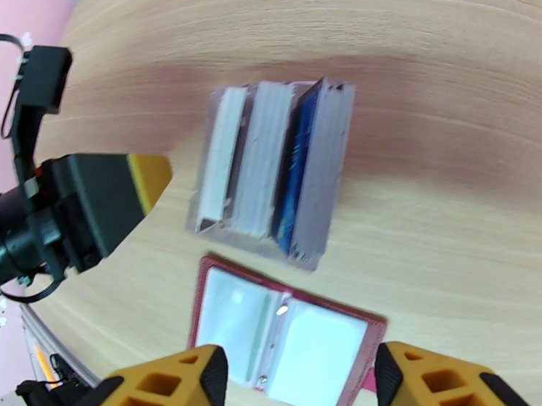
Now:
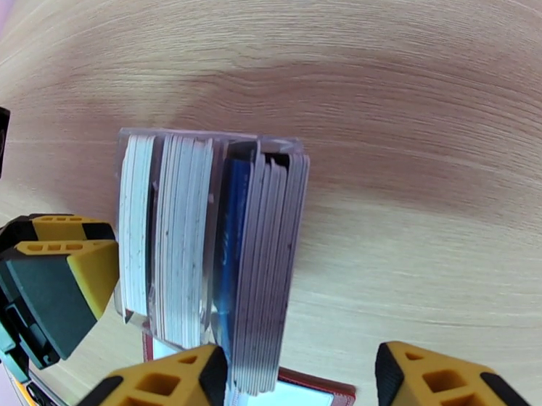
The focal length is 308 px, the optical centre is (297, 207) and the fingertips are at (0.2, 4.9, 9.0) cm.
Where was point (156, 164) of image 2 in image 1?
[249, 102]
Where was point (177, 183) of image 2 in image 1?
[267, 108]
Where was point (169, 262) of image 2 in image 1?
[253, 160]
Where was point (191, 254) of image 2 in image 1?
[271, 154]
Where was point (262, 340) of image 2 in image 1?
[319, 210]
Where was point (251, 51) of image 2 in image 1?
[310, 47]
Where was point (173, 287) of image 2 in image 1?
[254, 179]
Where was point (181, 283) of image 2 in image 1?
[261, 176]
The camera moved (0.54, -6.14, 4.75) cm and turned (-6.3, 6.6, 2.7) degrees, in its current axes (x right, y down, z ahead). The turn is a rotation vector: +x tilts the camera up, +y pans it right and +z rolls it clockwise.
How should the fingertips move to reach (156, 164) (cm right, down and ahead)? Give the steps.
Match in image 1: (249, 102)
Lens distortion: small
With the camera's turn undone = (249, 102) rotated by (6.3, -6.6, -2.7) degrees = (203, 63)
Disparity in y = 63 - 164 = -101 px
Pixels from centre = 63 - 207 = -144 px
Depth = (focal length * move down - pixels from centre * move ahead) / disparity = (308 * (-6.14) - (-144) * 4.75) / (-101) = (-1891.12 - (-684)) / (-101) = -1207.12 / (-101) = 12.0 cm
Right of the camera: about -6.0 cm
Down from the camera: about -1.8 cm
Offset = (right, down, depth) - fingertips = (-6.0, -1.8, 12.0) - (0.2, 4.9, 9.0) = (-6.2, -6.7, 3.0) cm
Would closing now pinch that exact spot? no
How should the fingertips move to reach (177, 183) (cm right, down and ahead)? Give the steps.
Match in image 1: (267, 108)
Lens distortion: small
With the camera's turn undone = (267, 108) rotated by (6.3, -6.6, -2.7) degrees = (223, 69)
Disparity in y = 69 - 183 = -114 px
Pixels from centre = 69 - 207 = -138 px
Depth = (focal length * move down - pixels from centre * move ahead) / disparity = (308 * (-6.14) - (-138) * 4.75) / (-114) = (-1891.12 - (-655.5)) / (-114) = -1235.62 / (-114) = 10.8 cm
Right of the camera: about -4.5 cm
Down from the camera: about -0.9 cm
Offset = (right, down, depth) - fingertips = (-4.5, -0.9, 10.8) - (0.2, 4.9, 9.0) = (-4.7, -5.8, 1.8) cm
Would closing now pinch that exact spot? no
